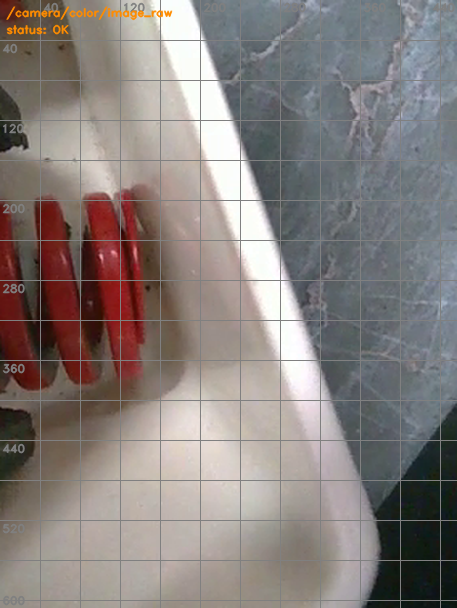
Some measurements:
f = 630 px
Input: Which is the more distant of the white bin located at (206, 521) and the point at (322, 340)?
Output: point at (322, 340)
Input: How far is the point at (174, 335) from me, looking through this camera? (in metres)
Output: 0.115
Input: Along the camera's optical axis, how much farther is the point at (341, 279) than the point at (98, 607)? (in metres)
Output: 0.060
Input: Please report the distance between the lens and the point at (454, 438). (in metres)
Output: 0.123
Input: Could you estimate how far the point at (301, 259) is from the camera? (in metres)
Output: 0.121
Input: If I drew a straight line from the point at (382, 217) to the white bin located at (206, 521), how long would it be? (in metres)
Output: 0.074
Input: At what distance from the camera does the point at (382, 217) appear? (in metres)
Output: 0.122
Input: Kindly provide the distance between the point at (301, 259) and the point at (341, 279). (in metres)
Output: 0.009
